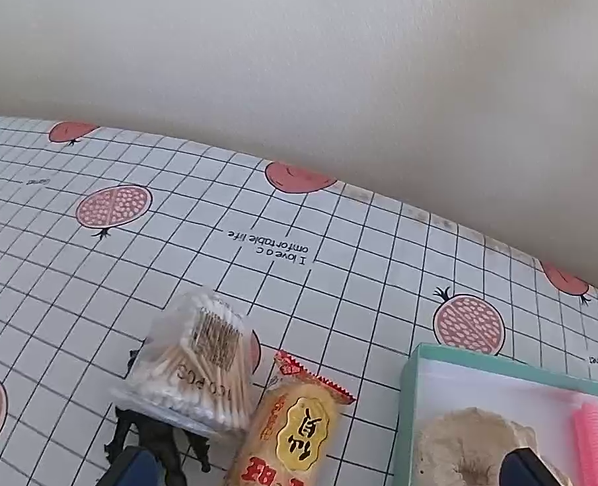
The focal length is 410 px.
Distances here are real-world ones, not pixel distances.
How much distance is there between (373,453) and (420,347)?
0.07 metres

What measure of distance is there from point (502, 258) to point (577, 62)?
213 millimetres

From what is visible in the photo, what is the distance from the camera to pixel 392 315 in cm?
29.2

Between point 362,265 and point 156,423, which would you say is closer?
point 156,423

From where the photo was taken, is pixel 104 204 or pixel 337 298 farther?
pixel 104 204

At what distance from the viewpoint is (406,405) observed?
223 mm

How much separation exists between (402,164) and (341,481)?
32.8 centimetres

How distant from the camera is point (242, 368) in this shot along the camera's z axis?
0.22 meters

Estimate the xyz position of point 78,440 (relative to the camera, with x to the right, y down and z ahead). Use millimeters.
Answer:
(-137, 110, 197)

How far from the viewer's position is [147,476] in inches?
3.39

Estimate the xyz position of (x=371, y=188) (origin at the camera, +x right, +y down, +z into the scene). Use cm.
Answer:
(8.1, -6.3, 45.4)

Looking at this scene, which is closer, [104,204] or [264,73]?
[104,204]

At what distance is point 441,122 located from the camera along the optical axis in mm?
383

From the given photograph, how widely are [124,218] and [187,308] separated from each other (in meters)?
0.17

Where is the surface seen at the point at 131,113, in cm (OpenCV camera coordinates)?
(-21.8, -18.1, 48.8)

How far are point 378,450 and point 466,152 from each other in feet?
1.01

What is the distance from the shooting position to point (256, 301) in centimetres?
28.6

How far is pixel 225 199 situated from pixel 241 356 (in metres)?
0.18

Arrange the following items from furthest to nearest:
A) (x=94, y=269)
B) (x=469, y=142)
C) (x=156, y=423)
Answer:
(x=469, y=142) > (x=94, y=269) > (x=156, y=423)

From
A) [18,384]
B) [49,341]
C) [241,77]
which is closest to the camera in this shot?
[18,384]

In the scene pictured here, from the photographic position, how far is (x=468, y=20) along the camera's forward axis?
1.012 feet

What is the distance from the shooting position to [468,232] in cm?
37.2

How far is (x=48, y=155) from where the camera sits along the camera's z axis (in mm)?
396
